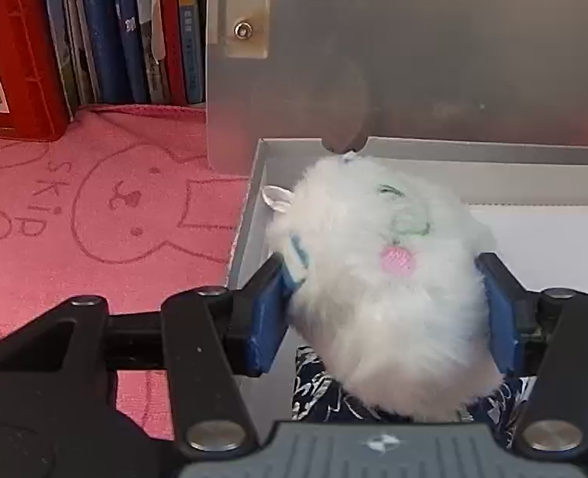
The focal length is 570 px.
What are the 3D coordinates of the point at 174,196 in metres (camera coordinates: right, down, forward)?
(-0.058, -0.019, 0.272)

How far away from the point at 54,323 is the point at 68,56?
0.789 ft

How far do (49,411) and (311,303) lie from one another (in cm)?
7.1

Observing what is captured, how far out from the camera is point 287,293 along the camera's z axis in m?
0.133

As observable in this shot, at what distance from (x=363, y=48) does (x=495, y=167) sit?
0.277 ft

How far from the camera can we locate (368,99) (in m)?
0.270

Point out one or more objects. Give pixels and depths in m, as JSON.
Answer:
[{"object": "open white box", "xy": [540, 161], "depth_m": 0.243}, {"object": "white fluffy plush toy", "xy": [387, 279], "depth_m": 0.127}]

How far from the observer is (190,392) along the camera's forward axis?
7.7 centimetres

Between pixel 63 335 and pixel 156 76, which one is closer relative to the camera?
pixel 63 335

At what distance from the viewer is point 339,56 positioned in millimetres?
260

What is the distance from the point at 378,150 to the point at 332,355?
14.2cm

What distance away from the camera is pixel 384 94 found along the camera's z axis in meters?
0.270

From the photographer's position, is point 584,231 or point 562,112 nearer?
point 584,231

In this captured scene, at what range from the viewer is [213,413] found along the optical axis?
0.237 feet

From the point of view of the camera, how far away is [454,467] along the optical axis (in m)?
0.059

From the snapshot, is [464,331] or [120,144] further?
[120,144]

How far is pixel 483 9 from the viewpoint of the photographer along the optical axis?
24.7 centimetres

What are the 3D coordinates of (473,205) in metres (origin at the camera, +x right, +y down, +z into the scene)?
(0.083, -0.015, 0.257)
